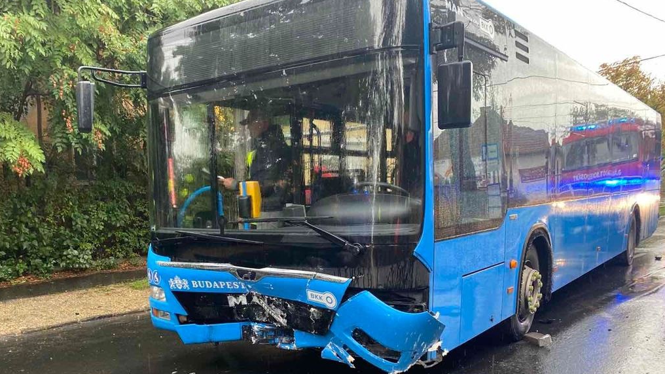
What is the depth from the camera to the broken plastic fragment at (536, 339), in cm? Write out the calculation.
Opposite edges: (524, 337), (552, 342)
Actual size across the line of sight ≈ 30.7 cm
Apparent size = √((552 − 524)² + (342 − 337)²) = 28 px
Focal length ≈ 520 px
Depth = focal length × actual size / apparent size = 520 × 30.7 / 28 = 570.1 cm
